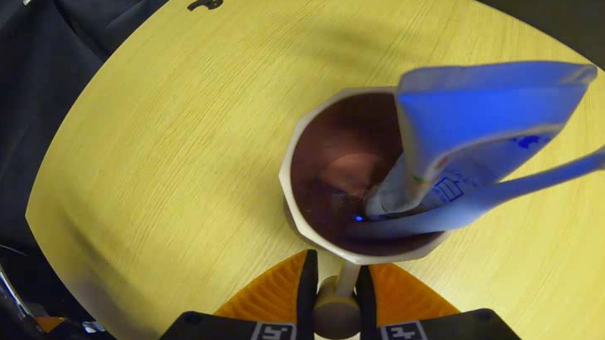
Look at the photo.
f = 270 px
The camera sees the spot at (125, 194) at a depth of 26.8 cm.
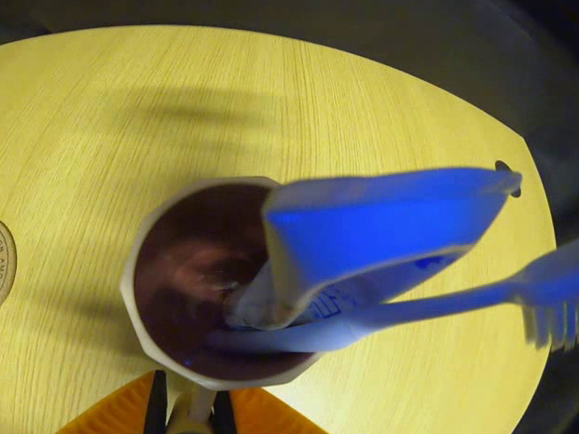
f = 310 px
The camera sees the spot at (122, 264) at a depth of 16.5 cm.
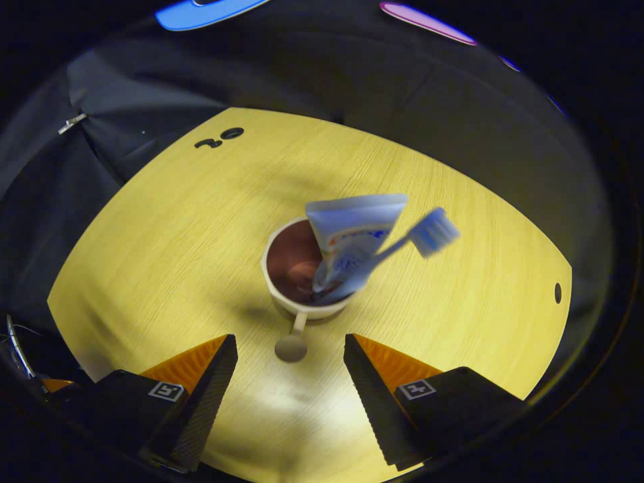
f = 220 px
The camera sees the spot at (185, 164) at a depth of 33.5 cm.
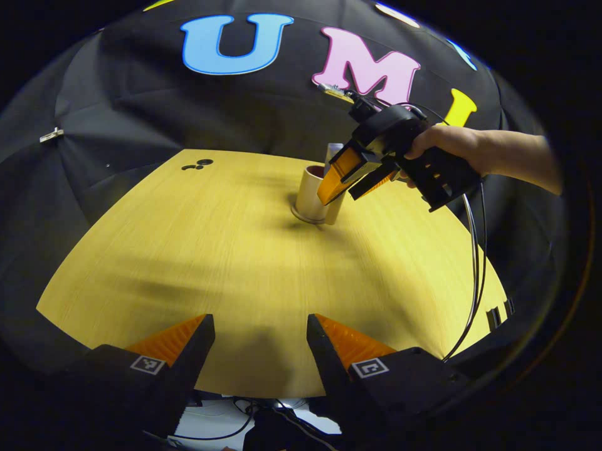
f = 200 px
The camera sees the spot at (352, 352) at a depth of 9.2 cm.
